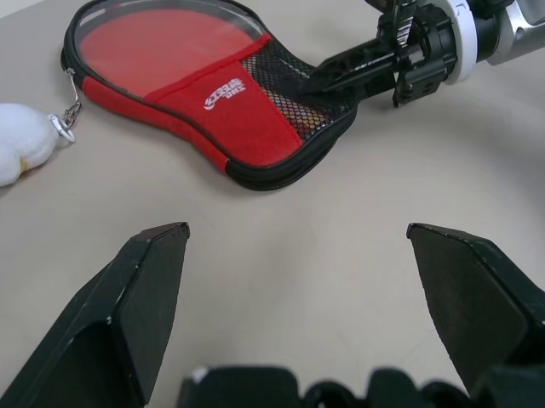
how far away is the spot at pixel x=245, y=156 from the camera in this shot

21.9 cm

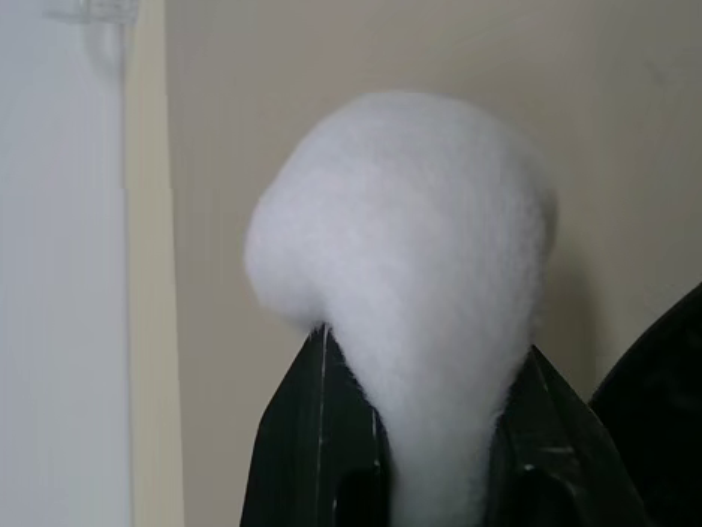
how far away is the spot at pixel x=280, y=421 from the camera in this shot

6.2 cm

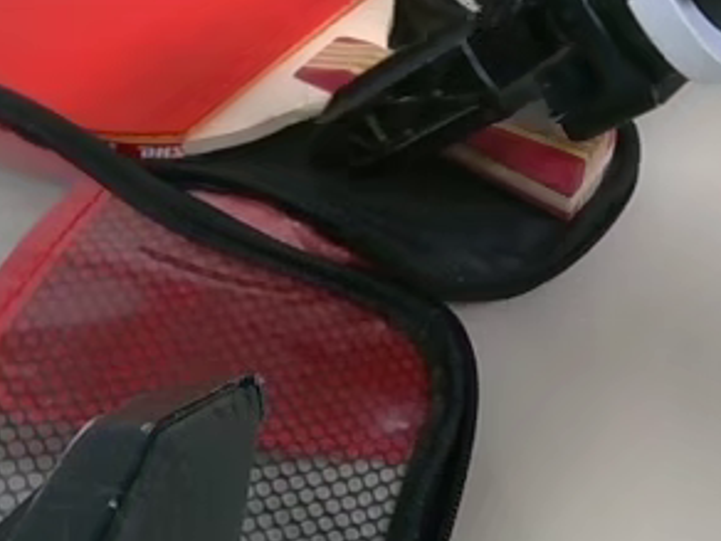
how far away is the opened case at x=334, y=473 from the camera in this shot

22.2 cm

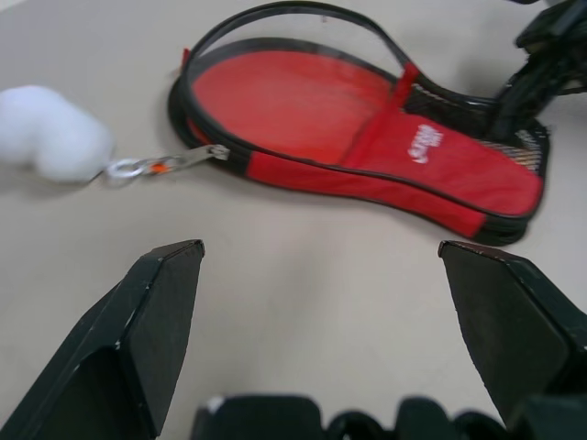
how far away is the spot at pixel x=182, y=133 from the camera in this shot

23.6 cm

